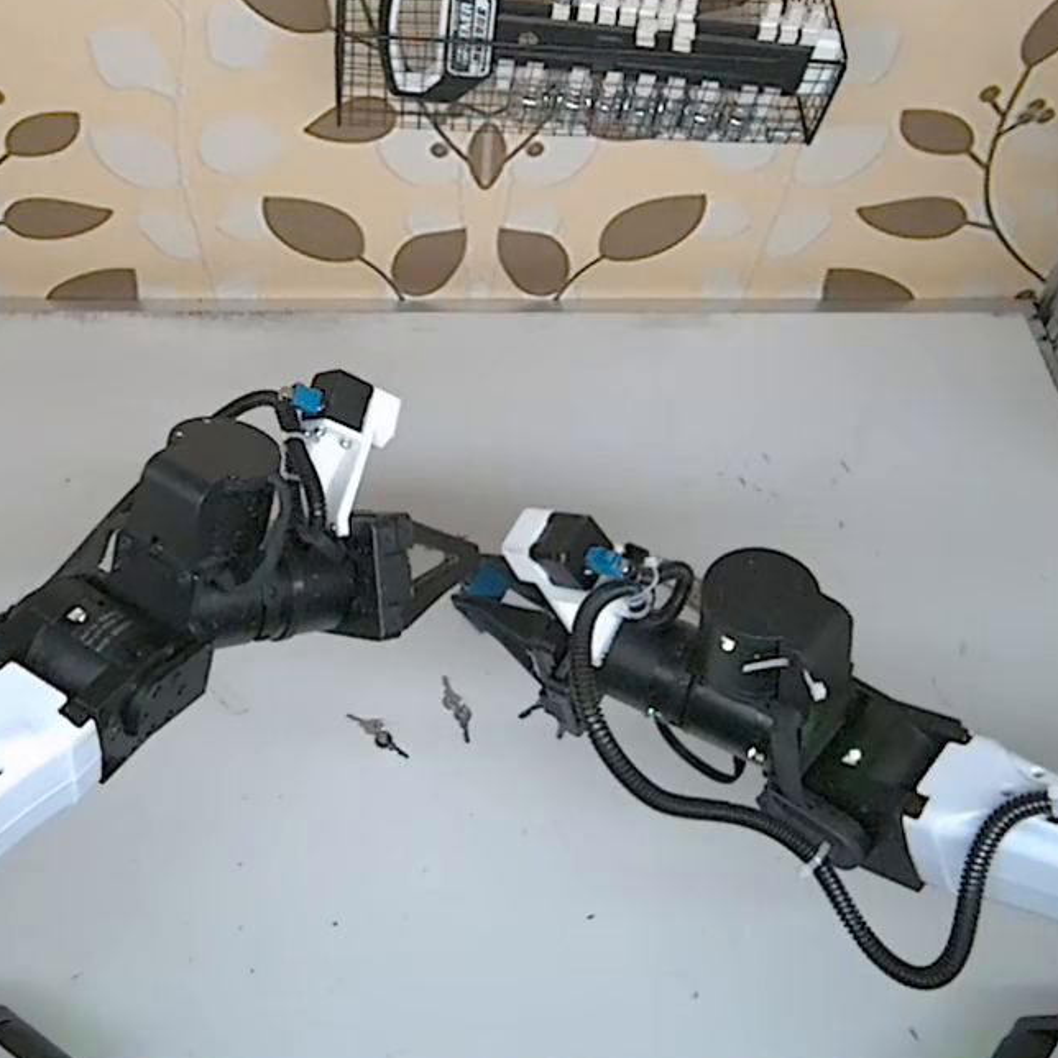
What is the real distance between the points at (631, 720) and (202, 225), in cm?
62.4
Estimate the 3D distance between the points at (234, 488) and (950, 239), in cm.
90.9
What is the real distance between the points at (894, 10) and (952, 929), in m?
0.776
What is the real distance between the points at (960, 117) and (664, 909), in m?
0.736
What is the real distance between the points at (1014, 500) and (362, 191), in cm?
65.9
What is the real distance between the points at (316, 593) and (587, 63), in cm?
46.1
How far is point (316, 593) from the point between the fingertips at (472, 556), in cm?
12.7
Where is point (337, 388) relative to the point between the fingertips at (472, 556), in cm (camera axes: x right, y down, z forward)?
-7.8, -9.9, -5.5
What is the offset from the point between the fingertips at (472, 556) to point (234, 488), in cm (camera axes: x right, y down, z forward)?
-12.1, -4.8, -16.0
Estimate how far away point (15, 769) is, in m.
0.498
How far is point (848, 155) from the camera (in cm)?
113.0
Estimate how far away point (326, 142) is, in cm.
111.9
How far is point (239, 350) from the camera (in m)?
1.208
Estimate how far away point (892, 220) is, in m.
1.185
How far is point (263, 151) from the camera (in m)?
1.132
